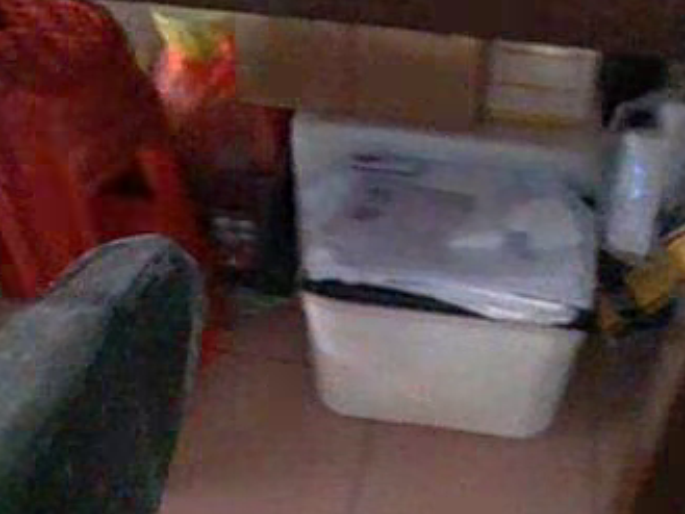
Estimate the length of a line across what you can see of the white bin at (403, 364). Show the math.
Actual size: about 29.2 cm
Endpoints: (314, 352), (565, 387)
Apparent size = sqrt((565 - 314)^2 + (387 - 352)^2) = 253 px
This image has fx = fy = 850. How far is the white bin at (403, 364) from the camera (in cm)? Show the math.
Depth = focal length * actual size / apparent size = 850 * 29.2 / 253 = 98.1 cm
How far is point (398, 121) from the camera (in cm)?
104.0
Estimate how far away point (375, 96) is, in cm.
102.5
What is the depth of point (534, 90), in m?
1.03
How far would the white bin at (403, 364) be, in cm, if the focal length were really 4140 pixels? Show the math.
Depth = focal length * actual size / apparent size = 4140 * 29.2 / 253 = 477.8 cm
